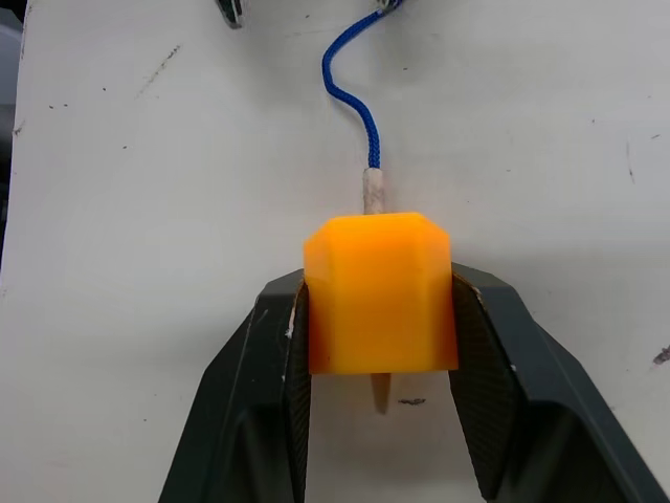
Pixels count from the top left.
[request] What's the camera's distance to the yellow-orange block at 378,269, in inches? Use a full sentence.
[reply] The depth of the yellow-orange block at 378,269 is 3.1 in.
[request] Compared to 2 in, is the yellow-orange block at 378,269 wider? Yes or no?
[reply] No
